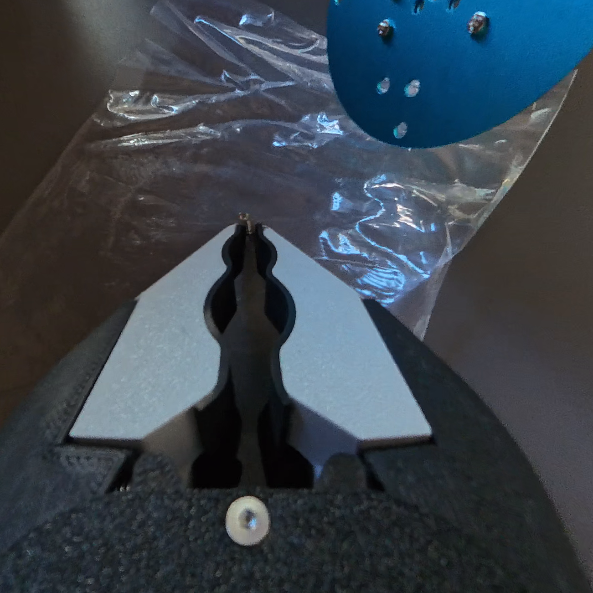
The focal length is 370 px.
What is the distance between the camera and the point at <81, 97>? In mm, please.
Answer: 156 millimeters
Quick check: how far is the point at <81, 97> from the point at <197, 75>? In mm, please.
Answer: 56 millimeters
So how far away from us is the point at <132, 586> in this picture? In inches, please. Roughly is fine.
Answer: 2 inches
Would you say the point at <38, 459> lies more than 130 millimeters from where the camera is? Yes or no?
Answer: no
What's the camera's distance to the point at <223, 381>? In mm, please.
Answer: 74 millimeters
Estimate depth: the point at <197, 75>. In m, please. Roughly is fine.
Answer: 0.16 meters
